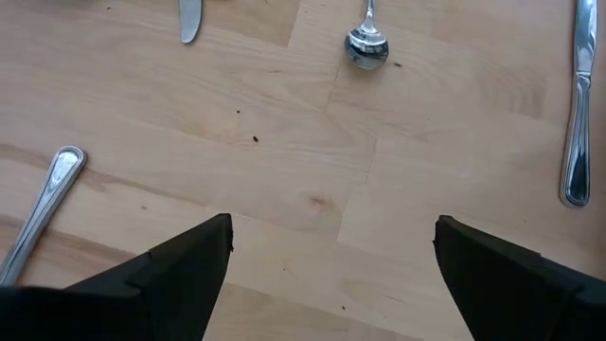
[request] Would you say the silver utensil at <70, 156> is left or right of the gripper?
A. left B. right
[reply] A.
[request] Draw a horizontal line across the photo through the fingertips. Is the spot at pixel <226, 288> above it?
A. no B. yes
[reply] A.
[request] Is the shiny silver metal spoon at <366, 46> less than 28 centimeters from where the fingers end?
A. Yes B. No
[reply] A.
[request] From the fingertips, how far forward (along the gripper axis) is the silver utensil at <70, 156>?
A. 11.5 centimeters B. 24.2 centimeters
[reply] A.
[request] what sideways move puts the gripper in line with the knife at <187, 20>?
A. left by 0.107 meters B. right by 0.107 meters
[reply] A.
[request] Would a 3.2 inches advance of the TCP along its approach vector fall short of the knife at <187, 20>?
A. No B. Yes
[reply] B.
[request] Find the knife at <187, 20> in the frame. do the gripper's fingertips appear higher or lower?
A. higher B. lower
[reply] B.
